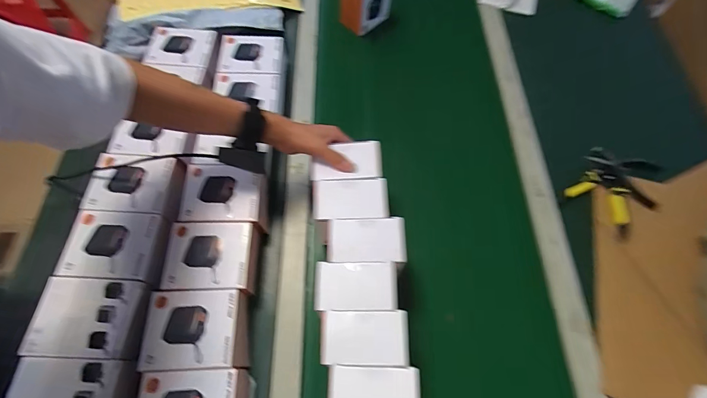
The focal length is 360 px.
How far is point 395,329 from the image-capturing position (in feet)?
1.417

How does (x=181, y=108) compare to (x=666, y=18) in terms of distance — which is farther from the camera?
(x=666, y=18)

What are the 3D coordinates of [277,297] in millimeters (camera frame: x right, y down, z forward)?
(-119, 154, 554)

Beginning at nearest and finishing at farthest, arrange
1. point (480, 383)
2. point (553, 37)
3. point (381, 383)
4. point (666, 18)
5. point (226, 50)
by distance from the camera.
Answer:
point (381, 383) < point (480, 383) < point (226, 50) < point (553, 37) < point (666, 18)

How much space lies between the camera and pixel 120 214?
518 mm

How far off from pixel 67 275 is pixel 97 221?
0.079 m

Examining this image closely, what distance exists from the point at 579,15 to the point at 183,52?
34.89 inches

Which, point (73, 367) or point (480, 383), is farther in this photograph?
point (480, 383)

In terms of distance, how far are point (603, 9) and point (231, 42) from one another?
85.6cm

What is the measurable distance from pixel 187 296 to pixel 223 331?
69mm

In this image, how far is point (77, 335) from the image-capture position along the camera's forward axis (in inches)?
17.58

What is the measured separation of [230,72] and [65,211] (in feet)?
1.215

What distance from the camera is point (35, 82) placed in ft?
0.946

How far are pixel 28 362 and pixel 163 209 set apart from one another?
0.763 ft

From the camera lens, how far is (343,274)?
1.509 feet

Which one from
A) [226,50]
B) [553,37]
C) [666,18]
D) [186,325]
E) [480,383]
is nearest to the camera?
[186,325]

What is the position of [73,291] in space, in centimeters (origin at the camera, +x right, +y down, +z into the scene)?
(-37.0, 12.2, 47.2)

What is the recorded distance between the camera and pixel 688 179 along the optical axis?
637 millimetres

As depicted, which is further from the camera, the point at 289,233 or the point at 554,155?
the point at 554,155

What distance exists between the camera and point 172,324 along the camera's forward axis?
460 millimetres

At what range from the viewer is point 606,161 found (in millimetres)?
651

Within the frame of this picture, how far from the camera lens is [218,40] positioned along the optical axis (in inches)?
26.91

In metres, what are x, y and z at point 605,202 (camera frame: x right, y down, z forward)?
(0.437, 0.006, 0.618)
